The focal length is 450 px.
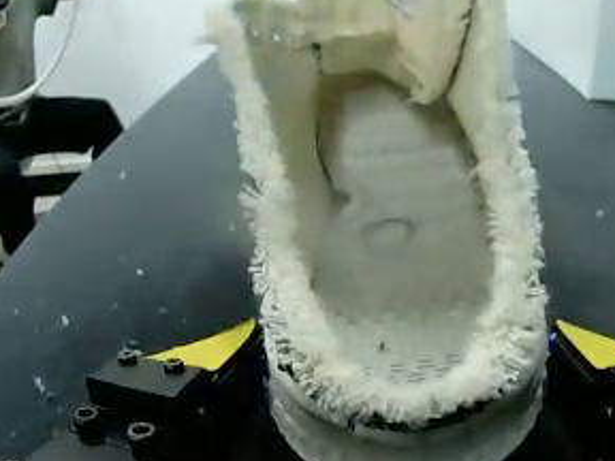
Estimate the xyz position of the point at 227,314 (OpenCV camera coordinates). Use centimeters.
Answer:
(-2.8, 2.9, 15.5)

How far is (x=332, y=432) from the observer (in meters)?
0.087

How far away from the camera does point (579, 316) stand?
5.12 inches

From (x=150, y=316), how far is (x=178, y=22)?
1.569m

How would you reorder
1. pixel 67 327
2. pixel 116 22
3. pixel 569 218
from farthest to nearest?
pixel 116 22 > pixel 569 218 > pixel 67 327

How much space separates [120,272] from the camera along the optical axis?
180 millimetres

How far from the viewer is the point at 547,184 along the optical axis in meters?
0.202

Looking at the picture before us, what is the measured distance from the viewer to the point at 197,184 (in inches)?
9.32

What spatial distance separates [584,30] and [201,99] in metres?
0.328

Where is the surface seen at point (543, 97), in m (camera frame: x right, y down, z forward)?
(0.182, -0.103, 0.307)

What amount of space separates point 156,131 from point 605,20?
348 millimetres

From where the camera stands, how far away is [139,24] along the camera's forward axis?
1473mm

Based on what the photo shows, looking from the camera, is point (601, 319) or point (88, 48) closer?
point (601, 319)

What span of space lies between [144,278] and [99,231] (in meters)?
0.052

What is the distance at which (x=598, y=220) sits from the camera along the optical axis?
17.1cm

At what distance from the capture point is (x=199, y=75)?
444 mm

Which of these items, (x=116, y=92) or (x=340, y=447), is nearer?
(x=340, y=447)
